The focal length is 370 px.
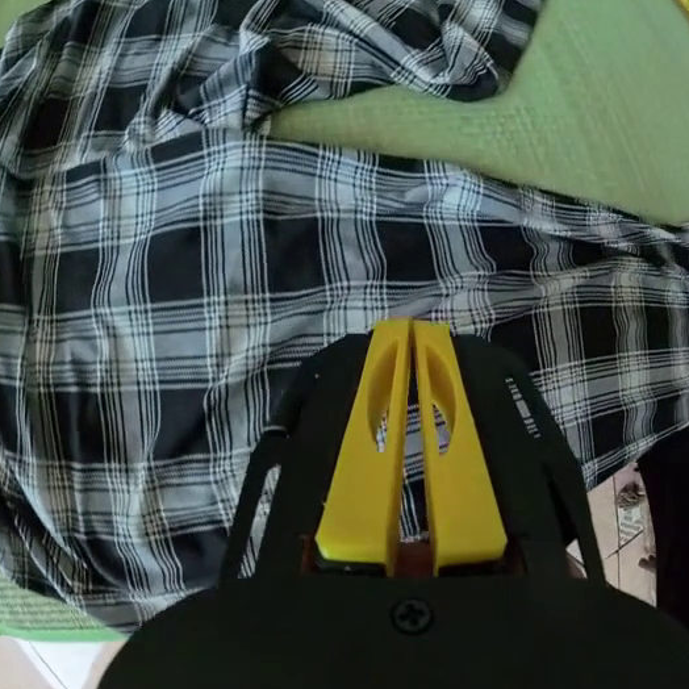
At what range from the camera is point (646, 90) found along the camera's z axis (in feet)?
0.840

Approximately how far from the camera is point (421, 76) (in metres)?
0.223

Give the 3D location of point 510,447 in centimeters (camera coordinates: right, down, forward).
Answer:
(3.6, 2.3, 7.4)

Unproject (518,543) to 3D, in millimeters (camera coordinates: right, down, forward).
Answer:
(31, 37, 57)

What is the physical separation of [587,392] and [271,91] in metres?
0.300

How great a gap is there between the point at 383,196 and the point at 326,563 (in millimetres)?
202

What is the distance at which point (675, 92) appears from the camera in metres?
0.263

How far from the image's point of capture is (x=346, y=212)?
21.0cm

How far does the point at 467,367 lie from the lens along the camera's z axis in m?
0.096

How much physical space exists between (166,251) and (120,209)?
0.043m

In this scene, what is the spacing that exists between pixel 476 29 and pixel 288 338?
0.297 m

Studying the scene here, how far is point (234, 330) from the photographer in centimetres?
19.9

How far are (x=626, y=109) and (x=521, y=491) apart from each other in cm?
40.3

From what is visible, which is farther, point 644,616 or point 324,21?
point 324,21

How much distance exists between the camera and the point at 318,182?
0.678 ft

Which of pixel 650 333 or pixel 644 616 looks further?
pixel 650 333

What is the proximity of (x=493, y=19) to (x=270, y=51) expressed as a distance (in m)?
0.203

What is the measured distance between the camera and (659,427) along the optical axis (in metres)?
0.235

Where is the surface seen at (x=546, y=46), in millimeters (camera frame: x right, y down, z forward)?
(174, -280, 241)

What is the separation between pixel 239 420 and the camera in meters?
0.198

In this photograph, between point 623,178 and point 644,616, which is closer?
point 644,616
